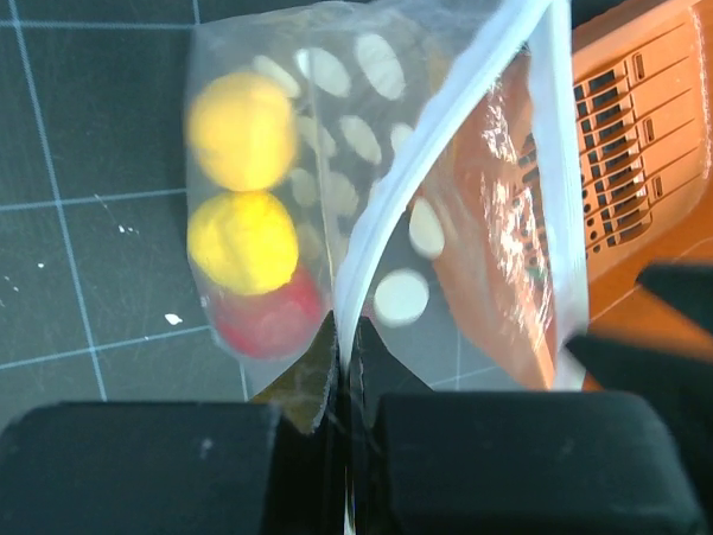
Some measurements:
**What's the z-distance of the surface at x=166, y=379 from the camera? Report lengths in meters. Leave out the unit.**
0.368

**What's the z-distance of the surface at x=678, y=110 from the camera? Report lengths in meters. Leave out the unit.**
0.454

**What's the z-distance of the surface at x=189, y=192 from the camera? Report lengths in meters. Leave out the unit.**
0.337

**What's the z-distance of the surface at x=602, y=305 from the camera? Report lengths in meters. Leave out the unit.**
0.445

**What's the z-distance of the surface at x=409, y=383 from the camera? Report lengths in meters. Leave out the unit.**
0.088

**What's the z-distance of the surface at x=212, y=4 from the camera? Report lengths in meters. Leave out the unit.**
0.310

